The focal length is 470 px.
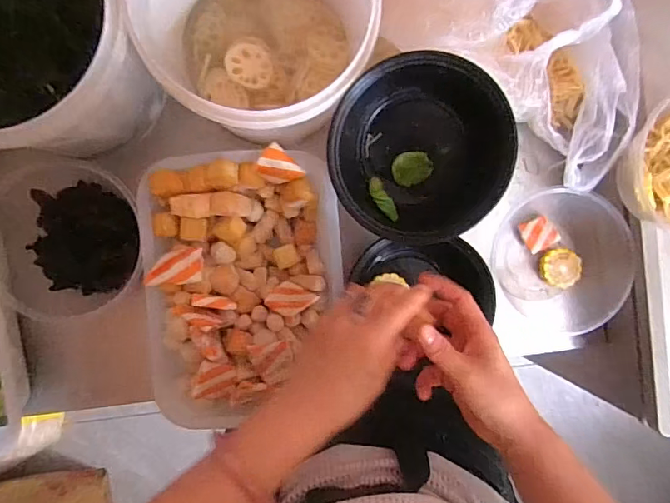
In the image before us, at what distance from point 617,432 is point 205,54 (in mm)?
1704

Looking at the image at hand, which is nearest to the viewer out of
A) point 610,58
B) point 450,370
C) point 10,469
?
point 450,370

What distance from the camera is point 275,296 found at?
526mm

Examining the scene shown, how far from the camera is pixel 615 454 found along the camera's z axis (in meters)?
1.56

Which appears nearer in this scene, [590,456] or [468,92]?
[468,92]

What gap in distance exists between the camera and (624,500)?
1.55 metres

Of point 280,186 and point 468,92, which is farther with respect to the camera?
point 280,186

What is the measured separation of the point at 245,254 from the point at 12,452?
1.18 m

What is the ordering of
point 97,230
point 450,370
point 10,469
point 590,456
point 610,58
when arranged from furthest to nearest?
point 590,456
point 10,469
point 97,230
point 610,58
point 450,370

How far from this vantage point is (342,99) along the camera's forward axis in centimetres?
41.4

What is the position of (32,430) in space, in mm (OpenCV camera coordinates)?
(-828, 489, 1313)

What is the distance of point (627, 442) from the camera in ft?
4.99

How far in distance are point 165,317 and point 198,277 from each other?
5.8 centimetres

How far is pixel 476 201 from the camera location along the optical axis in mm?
441

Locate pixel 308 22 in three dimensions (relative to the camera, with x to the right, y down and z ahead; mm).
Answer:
(-30, -266, 545)

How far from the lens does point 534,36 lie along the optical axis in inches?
20.85

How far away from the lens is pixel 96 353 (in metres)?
0.61

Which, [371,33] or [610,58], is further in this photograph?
[610,58]

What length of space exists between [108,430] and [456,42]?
4.870 feet

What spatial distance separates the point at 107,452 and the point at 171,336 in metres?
1.19

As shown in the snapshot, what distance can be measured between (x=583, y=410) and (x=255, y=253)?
1.40 meters

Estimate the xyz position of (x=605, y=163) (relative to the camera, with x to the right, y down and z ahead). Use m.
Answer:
(0.288, -0.094, 0.486)

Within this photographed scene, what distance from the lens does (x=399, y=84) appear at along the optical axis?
463mm
